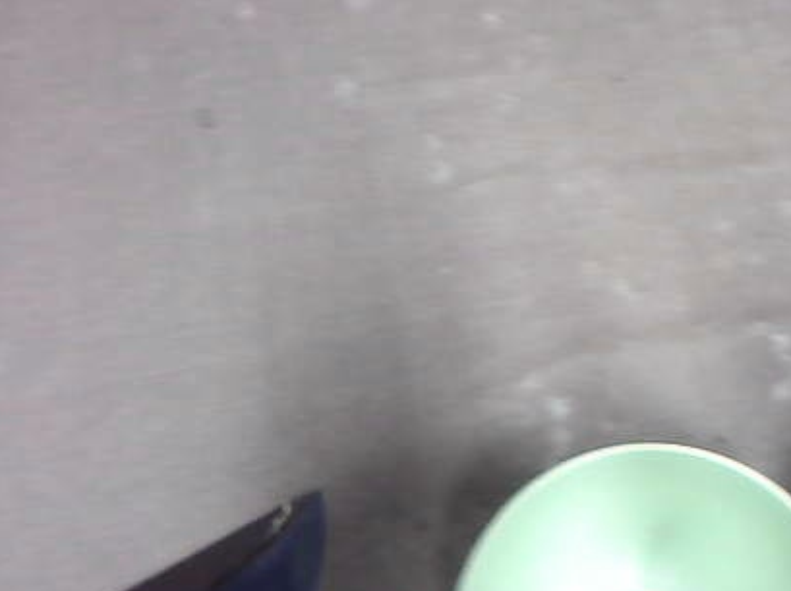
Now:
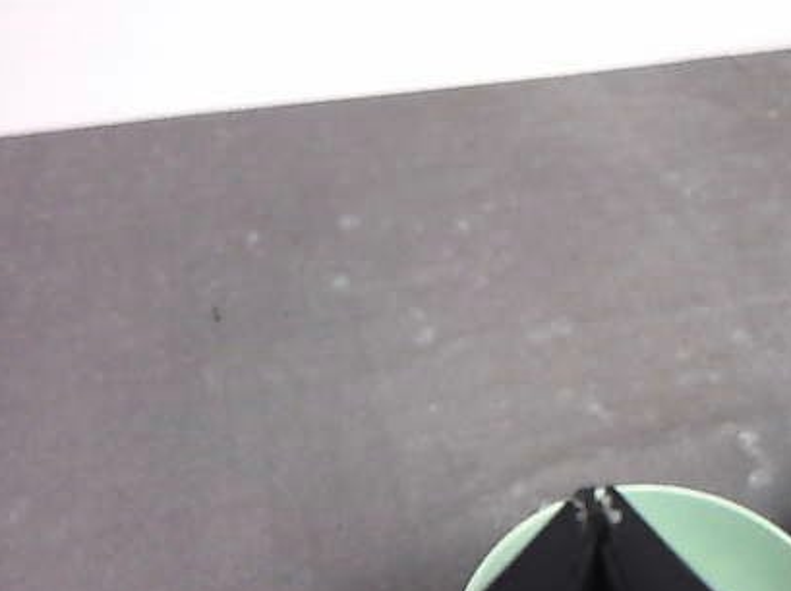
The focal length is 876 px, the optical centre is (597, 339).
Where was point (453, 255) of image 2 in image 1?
[476, 63]
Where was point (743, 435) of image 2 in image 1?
[776, 337]
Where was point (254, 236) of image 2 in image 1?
[248, 11]
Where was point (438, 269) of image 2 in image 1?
[458, 81]
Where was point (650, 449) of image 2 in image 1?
[675, 344]
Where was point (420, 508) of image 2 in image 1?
[426, 395]
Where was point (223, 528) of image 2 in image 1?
[219, 398]
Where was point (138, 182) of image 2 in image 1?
out of view
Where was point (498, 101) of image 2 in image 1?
out of view
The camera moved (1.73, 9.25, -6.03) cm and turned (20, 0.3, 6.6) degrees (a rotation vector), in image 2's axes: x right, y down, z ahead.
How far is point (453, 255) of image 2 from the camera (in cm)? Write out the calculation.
Match in image 1: (476, 63)
Lens distortion: small
With the camera's turn undone = (476, 63) rotated by (-20, -0.3, -6.6) degrees = (464, 392)
Parallax in y = 392 − 255 = 137 px
Pixels from centre = 392 − 339 = 53 px
Depth = (focal length × move down − pixels from centre × move ahead) ÷ parallax = (876 × 9.25 − 53 × (-6.03)) ÷ 137 = (8103 − (-319.59)) ÷ 137 = 8422.59 ÷ 137 = 61.5 cm
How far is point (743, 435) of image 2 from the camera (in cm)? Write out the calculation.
Match in image 1: (776, 337)
Lens distortion: small
With the camera's turn undone = (776, 337) rotated by (-20, -0.3, -6.6) degrees = (798, 632)
Parallax in y = 632 − 435 = 197 px
Pixels from centre = 632 − 339 = 293 px
Depth = (focal length × move down − pixels from centre × move ahead) ÷ parallax = (876 × 9.25 − 293 × (-6.03)) ÷ 197 = (8103 − (-1766.79)) ÷ 197 = 9869.79 ÷ 197 = 50.1 cm
